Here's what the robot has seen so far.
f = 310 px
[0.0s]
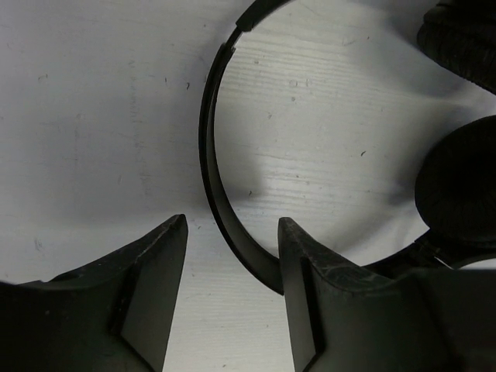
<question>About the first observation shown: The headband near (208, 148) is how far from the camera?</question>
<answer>15.1 centimeters</answer>
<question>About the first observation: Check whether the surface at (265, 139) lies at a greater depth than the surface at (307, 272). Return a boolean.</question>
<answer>true</answer>
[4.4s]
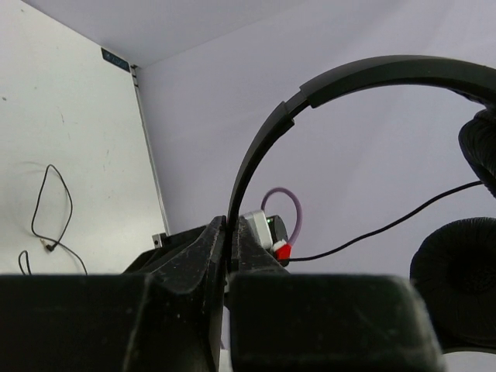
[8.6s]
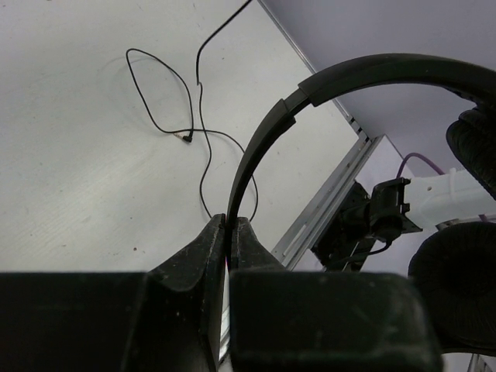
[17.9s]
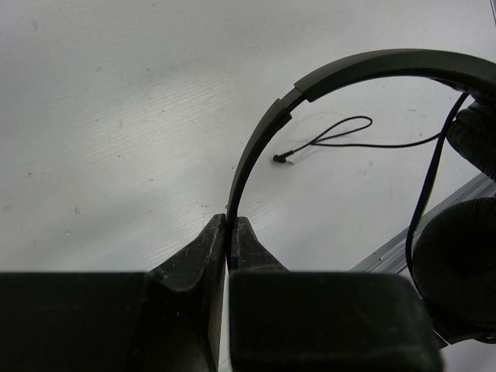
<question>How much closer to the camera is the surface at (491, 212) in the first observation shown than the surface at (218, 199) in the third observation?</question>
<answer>32.4 centimeters</answer>
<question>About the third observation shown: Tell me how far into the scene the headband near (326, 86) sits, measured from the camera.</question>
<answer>9.9 centimeters</answer>
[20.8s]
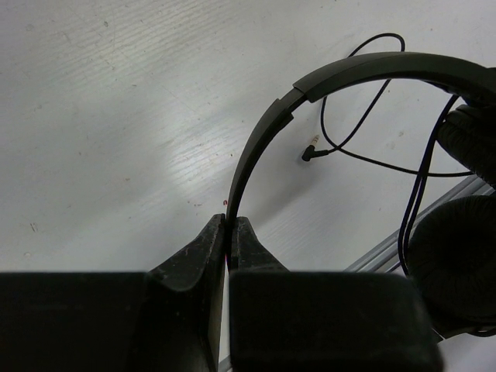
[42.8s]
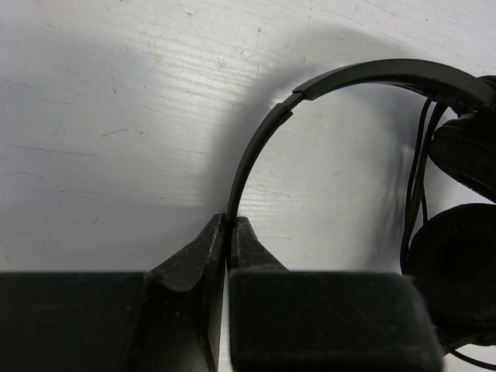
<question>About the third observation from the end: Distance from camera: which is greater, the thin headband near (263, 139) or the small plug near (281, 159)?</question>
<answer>the small plug</answer>
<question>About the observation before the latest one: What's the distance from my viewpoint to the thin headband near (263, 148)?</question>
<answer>11.4 centimeters</answer>
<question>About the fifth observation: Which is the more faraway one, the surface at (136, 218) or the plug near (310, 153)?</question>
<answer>the plug near (310, 153)</answer>
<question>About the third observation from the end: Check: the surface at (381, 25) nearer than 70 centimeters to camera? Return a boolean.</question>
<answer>true</answer>
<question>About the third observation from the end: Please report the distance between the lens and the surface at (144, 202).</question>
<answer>27.7 centimeters</answer>
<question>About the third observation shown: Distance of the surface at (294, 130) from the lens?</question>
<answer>59.1 centimeters</answer>
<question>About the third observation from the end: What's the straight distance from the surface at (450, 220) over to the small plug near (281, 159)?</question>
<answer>18.8 centimeters</answer>
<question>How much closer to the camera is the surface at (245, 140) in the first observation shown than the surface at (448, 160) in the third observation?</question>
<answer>53.8 centimeters</answer>
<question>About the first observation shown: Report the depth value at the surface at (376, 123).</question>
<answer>16.4 centimeters</answer>
